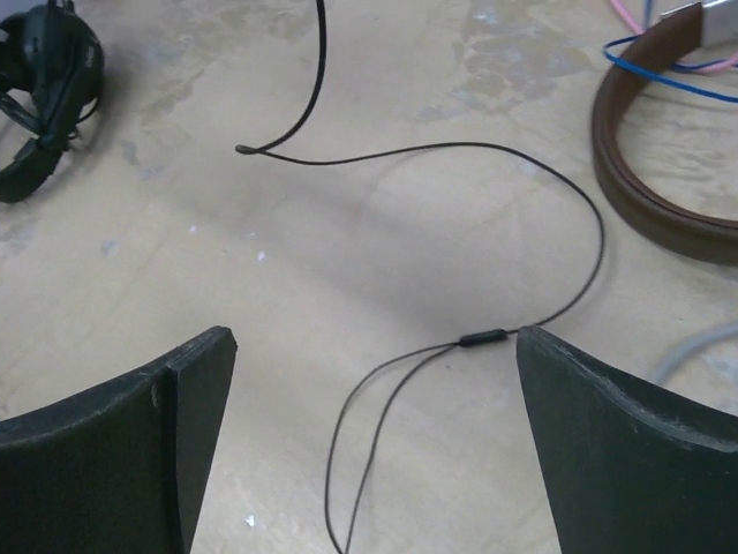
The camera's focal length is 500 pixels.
I want to know the distance between the gripper fingertips and the brown headband at x=710, y=239. Measure in cm. Answer in JSON.
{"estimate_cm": 17.3}
